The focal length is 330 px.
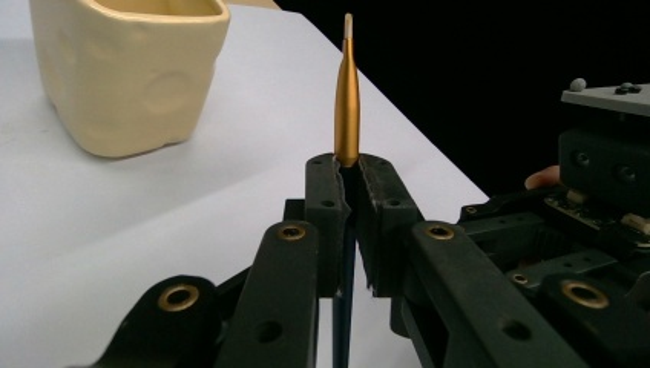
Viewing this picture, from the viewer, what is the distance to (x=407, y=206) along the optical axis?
0.08 m

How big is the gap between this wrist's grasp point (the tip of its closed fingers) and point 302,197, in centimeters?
18.2

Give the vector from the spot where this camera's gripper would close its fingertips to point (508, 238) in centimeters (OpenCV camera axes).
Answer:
(7.9, 2.0, 4.7)

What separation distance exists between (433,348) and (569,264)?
0.10 m

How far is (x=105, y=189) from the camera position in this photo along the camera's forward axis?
0.21 m

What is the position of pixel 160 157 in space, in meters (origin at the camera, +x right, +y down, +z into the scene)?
(-0.121, -0.019, 0.245)

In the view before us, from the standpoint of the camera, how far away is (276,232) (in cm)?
7.4

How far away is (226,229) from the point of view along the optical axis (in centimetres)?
23.6

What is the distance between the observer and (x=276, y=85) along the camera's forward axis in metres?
0.38

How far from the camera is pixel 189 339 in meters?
0.05

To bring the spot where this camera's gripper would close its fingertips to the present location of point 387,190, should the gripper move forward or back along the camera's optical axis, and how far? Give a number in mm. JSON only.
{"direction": "back", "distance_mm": 23}

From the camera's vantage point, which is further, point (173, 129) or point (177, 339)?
point (173, 129)

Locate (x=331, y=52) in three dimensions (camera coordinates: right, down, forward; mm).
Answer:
(13, -198, 503)

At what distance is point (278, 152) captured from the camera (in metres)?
0.31

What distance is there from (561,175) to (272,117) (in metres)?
0.26

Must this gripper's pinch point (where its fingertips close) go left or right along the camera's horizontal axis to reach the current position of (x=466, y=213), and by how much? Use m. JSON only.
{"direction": "right", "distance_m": 0.065}

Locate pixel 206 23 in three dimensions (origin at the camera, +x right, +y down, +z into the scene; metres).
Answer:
(-0.064, -0.088, 0.181)

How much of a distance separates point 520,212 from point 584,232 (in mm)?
32

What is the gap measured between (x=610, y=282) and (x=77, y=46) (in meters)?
0.26

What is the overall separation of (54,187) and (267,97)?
0.21m

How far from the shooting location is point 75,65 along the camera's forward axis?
171mm

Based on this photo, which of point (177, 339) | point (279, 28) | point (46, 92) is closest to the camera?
point (177, 339)

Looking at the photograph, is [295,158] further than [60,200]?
Yes

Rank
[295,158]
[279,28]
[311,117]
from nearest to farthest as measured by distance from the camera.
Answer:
[295,158]
[311,117]
[279,28]

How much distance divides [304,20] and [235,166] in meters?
0.35

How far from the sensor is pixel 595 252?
13.6cm
